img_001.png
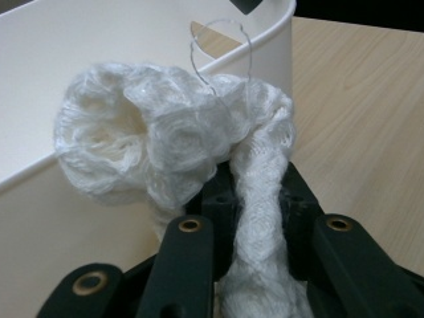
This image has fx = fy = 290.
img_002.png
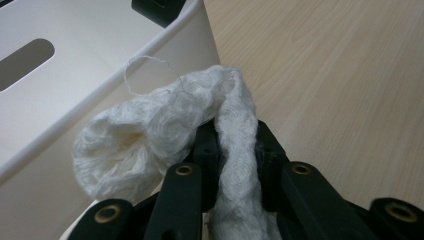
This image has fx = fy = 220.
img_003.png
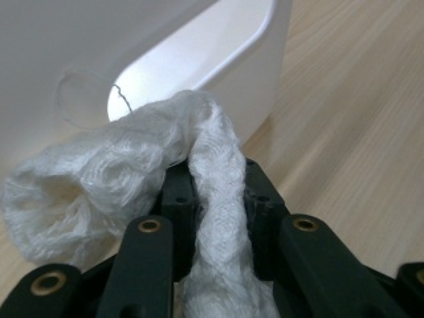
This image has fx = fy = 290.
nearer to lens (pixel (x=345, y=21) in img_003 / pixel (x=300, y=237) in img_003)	pixel (x=300, y=237) in img_003
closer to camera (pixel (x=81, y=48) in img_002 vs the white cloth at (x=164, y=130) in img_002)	the white cloth at (x=164, y=130) in img_002
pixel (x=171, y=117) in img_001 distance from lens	76 mm
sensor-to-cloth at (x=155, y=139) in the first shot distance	78 mm
